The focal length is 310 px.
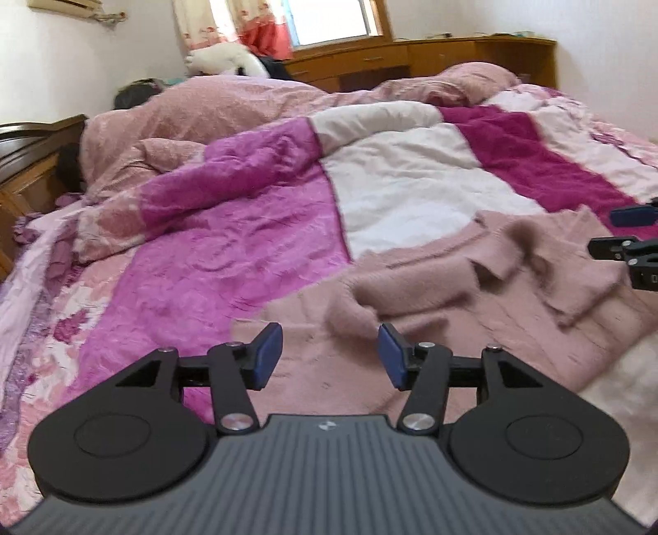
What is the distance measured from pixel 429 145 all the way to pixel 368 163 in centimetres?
12.0

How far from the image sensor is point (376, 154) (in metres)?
0.554

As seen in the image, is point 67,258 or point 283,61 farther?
point 283,61

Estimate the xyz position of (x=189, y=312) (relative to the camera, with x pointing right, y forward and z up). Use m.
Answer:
(-0.165, 0.336, -0.064)

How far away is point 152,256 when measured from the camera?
50.5 cm

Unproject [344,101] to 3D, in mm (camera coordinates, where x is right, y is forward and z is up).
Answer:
(54, 929, 521)

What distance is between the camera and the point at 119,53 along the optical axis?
1729 mm

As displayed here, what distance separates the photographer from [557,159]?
0.441m

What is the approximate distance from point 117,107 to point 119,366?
2.349m

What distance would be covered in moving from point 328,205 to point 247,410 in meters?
0.421

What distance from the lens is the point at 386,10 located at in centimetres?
200.1

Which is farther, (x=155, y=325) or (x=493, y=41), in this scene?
(x=493, y=41)

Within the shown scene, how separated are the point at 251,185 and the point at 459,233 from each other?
0.391m

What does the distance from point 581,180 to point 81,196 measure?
5.509 ft

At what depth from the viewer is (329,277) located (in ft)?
1.133

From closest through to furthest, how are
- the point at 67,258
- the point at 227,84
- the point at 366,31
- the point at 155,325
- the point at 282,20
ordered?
the point at 155,325 → the point at 67,258 → the point at 227,84 → the point at 282,20 → the point at 366,31

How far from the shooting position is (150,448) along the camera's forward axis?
0.148ft

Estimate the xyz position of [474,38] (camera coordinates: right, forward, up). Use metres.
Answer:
(1.040, 1.586, 1.563)

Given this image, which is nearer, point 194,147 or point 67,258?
point 67,258

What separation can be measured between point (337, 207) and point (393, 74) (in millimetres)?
2086

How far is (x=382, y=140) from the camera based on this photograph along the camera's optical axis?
558 millimetres

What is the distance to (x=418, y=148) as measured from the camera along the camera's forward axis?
1.725ft

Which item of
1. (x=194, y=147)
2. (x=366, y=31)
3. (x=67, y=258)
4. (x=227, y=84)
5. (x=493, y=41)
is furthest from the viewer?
(x=366, y=31)
